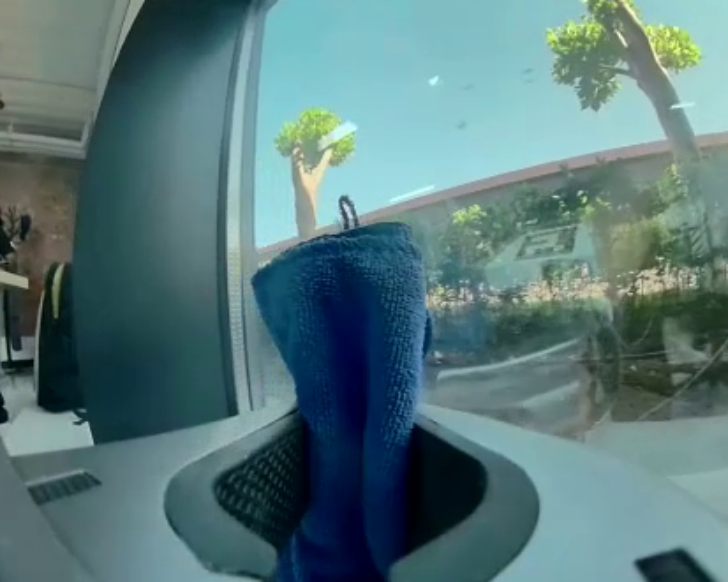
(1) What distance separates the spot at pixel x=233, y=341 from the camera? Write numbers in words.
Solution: Twenty centimetres.
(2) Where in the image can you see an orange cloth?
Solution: No orange cloth in view.
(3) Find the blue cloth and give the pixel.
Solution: x=348, y=410
